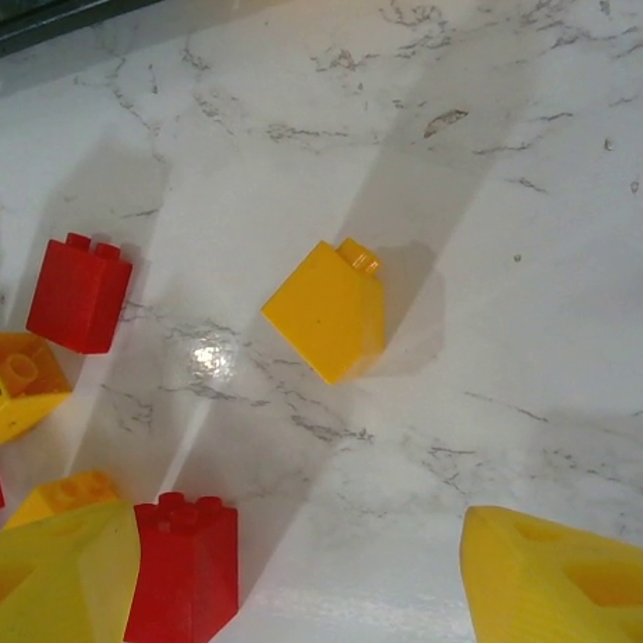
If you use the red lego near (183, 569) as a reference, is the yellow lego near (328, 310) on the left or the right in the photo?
right

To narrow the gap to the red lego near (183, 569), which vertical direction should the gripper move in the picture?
down

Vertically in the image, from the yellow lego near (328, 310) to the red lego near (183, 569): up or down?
down

